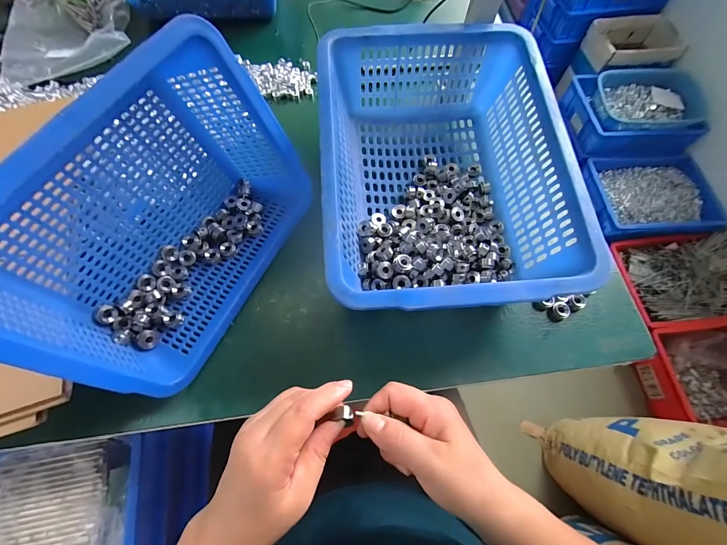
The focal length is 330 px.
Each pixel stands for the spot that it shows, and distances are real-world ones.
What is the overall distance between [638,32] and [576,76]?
0.468 m

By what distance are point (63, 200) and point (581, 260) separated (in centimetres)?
50.2

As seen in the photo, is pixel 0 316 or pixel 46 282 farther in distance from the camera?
pixel 46 282

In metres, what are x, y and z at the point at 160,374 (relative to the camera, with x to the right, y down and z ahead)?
(-0.208, 0.104, 0.339)

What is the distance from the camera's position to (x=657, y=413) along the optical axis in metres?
1.033

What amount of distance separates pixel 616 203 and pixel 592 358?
1.153 metres

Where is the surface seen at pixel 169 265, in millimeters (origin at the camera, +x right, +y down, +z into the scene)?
(-236, -9, 401)

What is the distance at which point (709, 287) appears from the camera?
1167 mm

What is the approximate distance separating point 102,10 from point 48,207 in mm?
520

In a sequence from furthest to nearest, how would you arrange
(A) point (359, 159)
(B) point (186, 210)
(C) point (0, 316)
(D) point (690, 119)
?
(D) point (690, 119)
(A) point (359, 159)
(B) point (186, 210)
(C) point (0, 316)

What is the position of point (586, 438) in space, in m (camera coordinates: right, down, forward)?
(0.614, 0.457, 0.901)

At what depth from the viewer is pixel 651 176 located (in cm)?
132.5

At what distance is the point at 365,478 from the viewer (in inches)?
15.91

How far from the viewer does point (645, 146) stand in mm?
1269

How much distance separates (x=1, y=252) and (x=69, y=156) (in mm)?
100

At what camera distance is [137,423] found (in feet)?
1.143

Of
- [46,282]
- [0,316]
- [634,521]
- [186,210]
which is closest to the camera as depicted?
[0,316]

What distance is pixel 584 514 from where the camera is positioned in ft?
2.853

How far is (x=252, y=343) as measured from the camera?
0.380 m

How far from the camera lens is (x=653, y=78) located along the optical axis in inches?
51.75

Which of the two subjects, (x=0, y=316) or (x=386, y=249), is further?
(x=386, y=249)

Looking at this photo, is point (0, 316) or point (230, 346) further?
point (230, 346)

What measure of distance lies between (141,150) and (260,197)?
142mm
